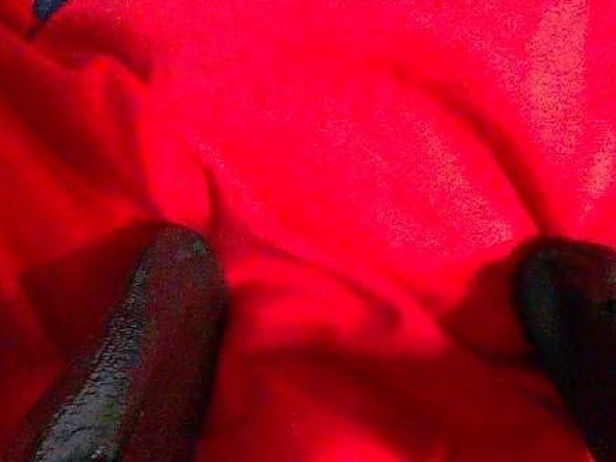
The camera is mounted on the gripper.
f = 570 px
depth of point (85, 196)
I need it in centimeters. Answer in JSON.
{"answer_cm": 9.8}
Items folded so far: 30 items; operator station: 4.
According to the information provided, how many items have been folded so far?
30 items.
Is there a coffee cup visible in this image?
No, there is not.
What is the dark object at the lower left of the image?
A gripper finger.
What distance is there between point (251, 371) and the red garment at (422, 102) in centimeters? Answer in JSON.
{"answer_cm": 5.4}
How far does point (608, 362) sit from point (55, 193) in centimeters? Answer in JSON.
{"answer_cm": 9.0}
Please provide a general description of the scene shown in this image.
Bright red fabric with soft folds and creases fills nearly the entire view. Two dark gripper fingers extend into the picture from the lower left and lower right. A small dark bluish patch is visible at the upper left corner.
